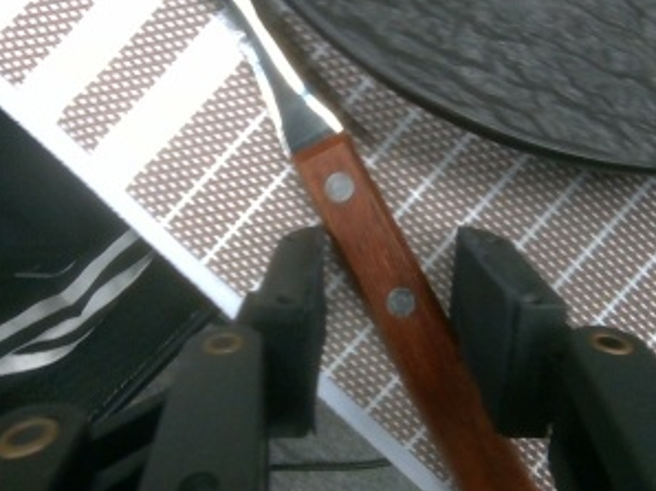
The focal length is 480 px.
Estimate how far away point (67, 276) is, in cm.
27.3
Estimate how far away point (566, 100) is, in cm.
9.0
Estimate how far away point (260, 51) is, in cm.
11.0
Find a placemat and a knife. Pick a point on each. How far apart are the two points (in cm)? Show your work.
Placemat: pixel (95, 47), depth ≈ 11.0 cm
Knife: pixel (478, 454), depth ≈ 8.7 cm
Offset in the image plane ≈ 11.7 cm
Depth offset = 11.0 - 8.7 = 2.3 cm
Total distance = sqrt(offset in the image plane^2 + depth offset^2) = sqrt(11.7^2 + 2.3^2) = 11.9 cm
